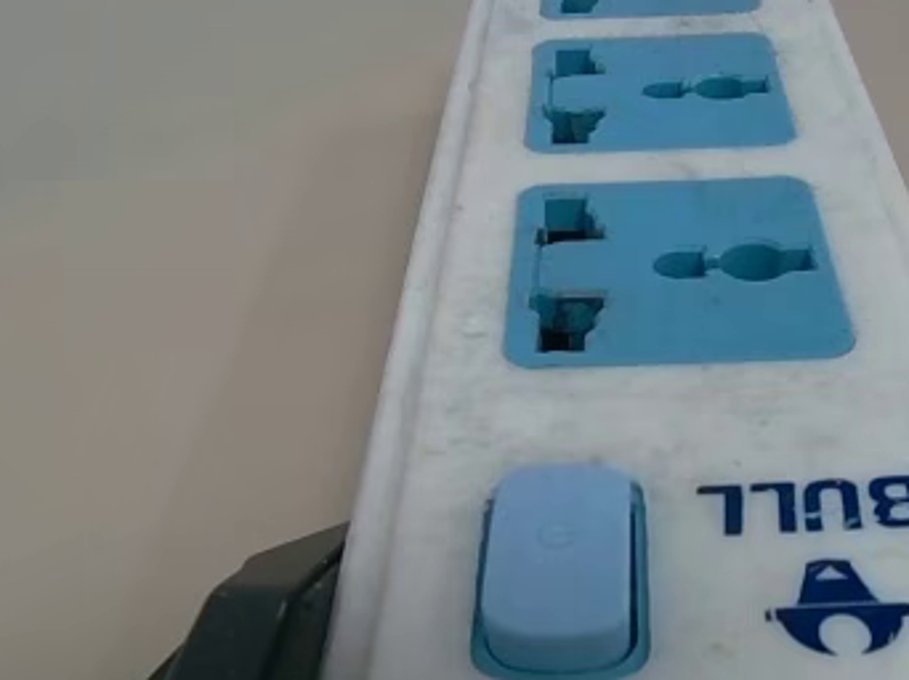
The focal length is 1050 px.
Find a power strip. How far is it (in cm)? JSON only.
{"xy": [713, 676], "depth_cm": 7.0}
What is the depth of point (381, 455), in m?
0.09
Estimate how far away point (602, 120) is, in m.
0.12
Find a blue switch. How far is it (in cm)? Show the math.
Pixel: (564, 529)
Endpoints: (482, 571), (641, 571)
Span in pixels = 641 - 482 = 159 px
Actual span ≈ 1.1 cm
Depth = focal length × actual span / span in pixels = 1050 × 1.1 / 159 = 7.3 cm
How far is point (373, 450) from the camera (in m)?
0.09
